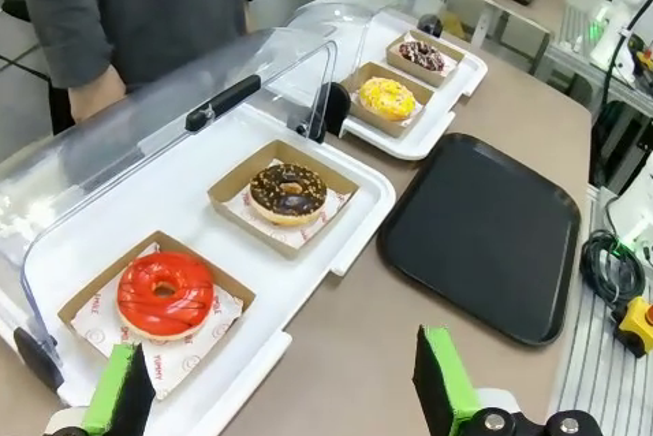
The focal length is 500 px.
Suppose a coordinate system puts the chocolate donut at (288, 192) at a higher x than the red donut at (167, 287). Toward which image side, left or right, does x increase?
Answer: right
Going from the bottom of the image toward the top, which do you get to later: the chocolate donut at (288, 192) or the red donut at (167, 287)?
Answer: the chocolate donut
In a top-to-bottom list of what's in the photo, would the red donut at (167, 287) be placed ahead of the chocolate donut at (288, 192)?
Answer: no
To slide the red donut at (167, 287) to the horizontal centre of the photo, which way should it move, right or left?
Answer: right
